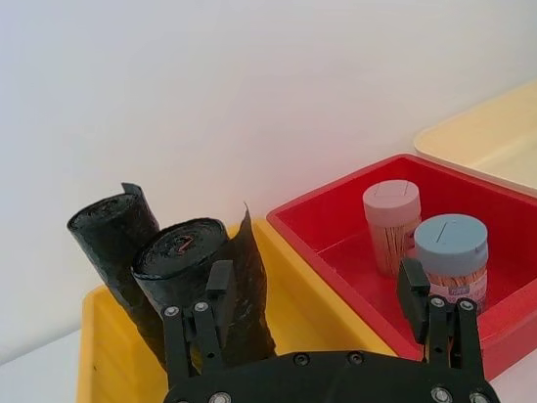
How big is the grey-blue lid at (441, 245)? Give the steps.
Actual size ≈ 4.8 cm
Opposite edges: (416, 245), (487, 245)
Apparent size = 487 - 416 = 71 px
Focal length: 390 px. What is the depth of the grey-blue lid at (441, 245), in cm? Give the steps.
Distance from the camera = focal length × actual size / apparent size = 390 × 4.8 / 71 = 26.4 cm
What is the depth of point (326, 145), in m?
0.468
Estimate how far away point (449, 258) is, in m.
0.265
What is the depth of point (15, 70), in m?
0.307
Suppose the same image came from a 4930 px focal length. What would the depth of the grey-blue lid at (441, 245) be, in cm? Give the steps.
Distance from the camera = focal length × actual size / apparent size = 4930 × 4.8 / 71 = 333.3 cm
